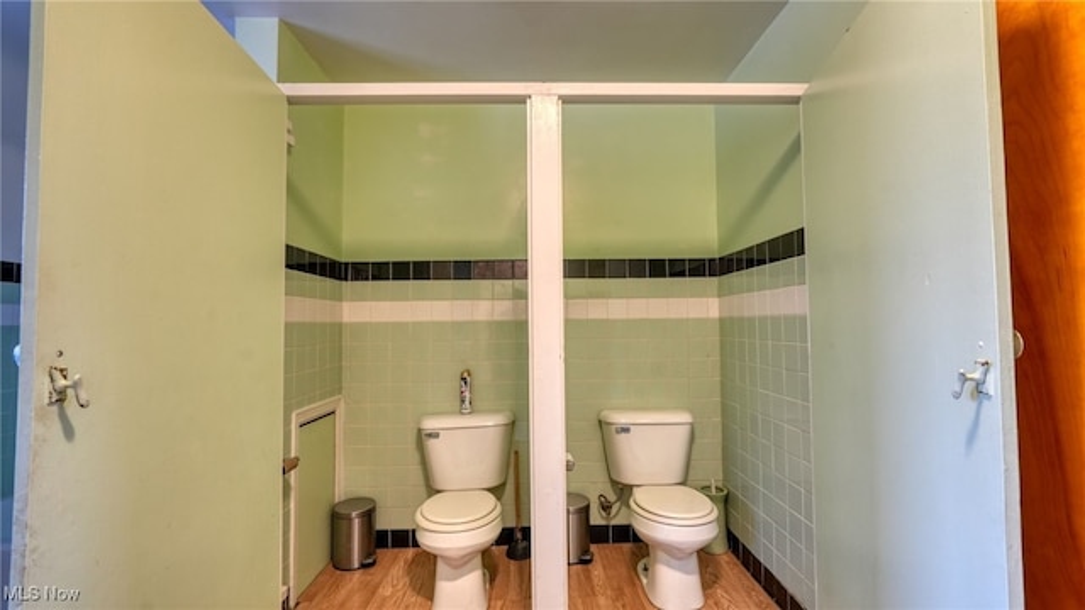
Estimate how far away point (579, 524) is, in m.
2.191
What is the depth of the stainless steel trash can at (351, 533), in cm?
217.2
